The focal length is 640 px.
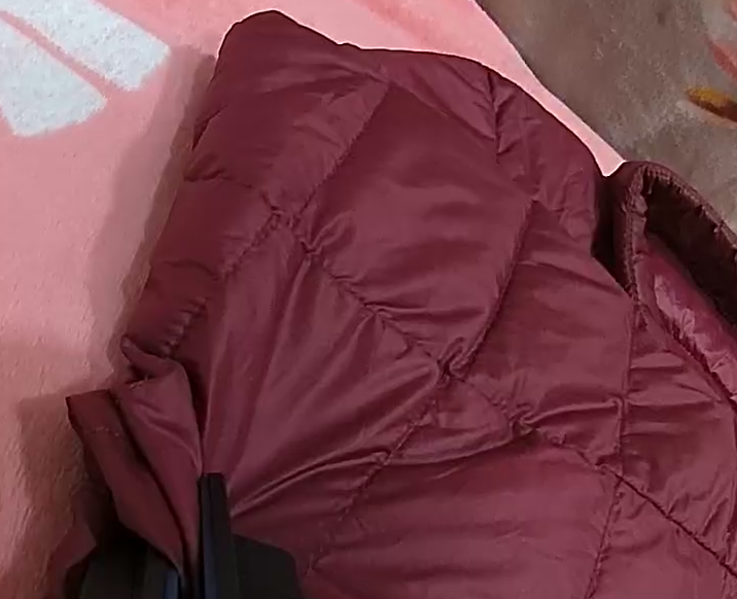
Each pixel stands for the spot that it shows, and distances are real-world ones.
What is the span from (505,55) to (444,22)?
45 millimetres

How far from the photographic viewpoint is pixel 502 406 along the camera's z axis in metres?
0.163

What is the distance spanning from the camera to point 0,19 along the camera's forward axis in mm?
162

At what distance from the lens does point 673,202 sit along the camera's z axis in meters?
0.288

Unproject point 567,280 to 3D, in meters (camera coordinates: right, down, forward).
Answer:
(0.067, -0.007, 0.204)

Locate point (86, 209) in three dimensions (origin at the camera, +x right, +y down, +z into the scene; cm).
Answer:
(-7.1, -2.4, 14.8)

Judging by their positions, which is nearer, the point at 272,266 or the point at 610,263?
the point at 272,266

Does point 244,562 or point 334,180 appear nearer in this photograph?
point 244,562

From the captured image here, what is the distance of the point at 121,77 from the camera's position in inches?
7.17

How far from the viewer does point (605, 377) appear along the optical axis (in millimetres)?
191

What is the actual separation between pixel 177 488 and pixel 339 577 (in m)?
0.042

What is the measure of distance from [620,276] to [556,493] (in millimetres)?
140

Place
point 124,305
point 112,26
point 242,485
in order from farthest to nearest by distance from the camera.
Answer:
point 112,26, point 124,305, point 242,485

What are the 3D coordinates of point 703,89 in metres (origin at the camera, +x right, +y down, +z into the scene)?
(0.218, -0.128, 0.340)

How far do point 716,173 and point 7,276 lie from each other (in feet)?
1.391

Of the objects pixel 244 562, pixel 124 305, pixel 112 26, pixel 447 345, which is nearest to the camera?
pixel 244 562

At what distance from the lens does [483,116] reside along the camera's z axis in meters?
0.251

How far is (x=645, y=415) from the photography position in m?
0.194

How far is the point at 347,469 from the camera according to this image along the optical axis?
13.3 cm

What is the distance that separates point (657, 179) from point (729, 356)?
118 mm

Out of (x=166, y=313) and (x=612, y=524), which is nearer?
(x=166, y=313)

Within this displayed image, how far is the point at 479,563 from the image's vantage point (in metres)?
0.136

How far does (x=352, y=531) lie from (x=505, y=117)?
0.193 metres
